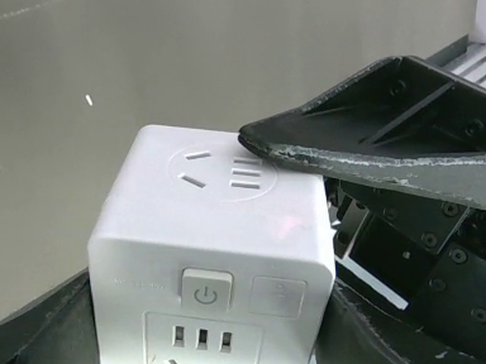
**How far is the white cube socket at (211, 249) from the end of the gripper fingers, in cm?**
3.6 centimetres.

